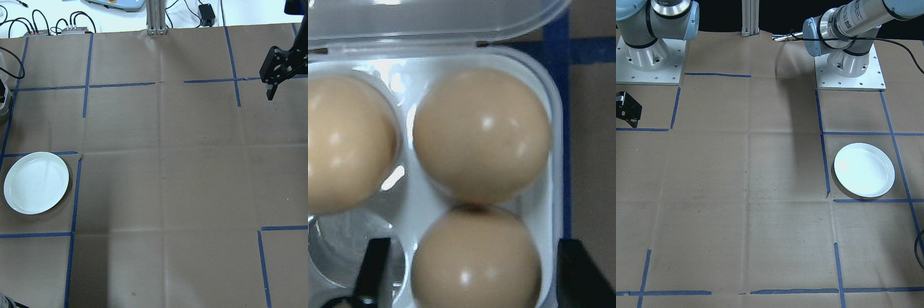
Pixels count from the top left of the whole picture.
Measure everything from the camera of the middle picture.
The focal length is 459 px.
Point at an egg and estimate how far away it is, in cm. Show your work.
Location: (476, 277)
Endpoints: (410, 274), (540, 281)
Apparent size = √((540 - 410)² + (281 - 274)²) = 130 px
True size ≈ 4.0 cm
Depth = focal length × true size / apparent size = 459 × 4.0 / 130 = 14.1 cm
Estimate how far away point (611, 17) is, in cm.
17.6
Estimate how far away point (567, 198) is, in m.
0.185
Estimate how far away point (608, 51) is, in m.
0.178
